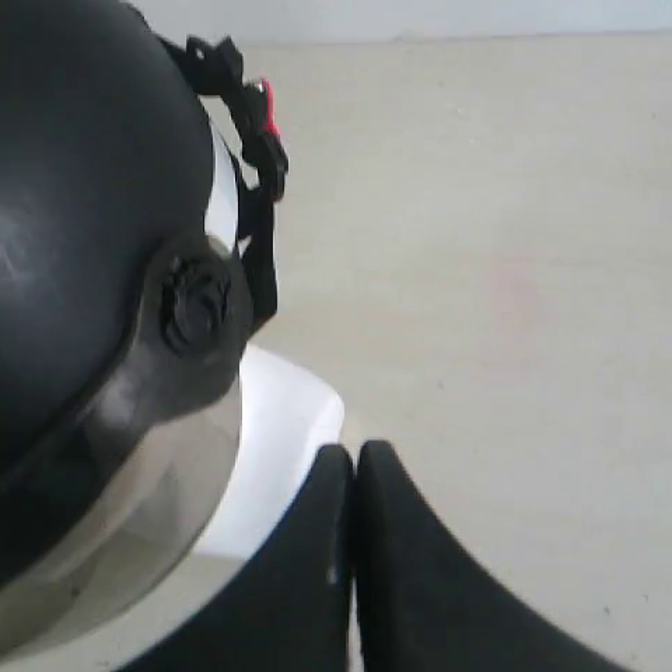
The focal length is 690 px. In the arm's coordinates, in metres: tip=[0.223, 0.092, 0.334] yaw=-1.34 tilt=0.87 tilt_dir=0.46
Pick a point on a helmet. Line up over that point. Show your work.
Helmet: pixel (35, 209)
Going straight down, the gripper lands at: (487, 622)
Gap right in the image ≈ -0.087 m
Gap up in the image ≈ 0.077 m
Image right, in the arm's axes = (cos(yaw), sin(yaw)) = (cos(-1.34), sin(-1.34)) = (0.229, -0.973)
Image up, in the arm's axes = (-sin(yaw), cos(yaw)) = (0.973, 0.229)
Move = gap right × image right + gap up × image up = -0.087 × (0.229, -0.973) + 0.077 × (0.973, 0.229) = (0.055, 0.102) m
Target = tip + move = (0.223, 0.092) + (0.055, 0.102) = (0.278, 0.194) m
Length of the move = √(0.055² + 0.102²) = 0.116 m
Already lined up (within 0.02 m)? 0.116 ≥ 0.02, so no
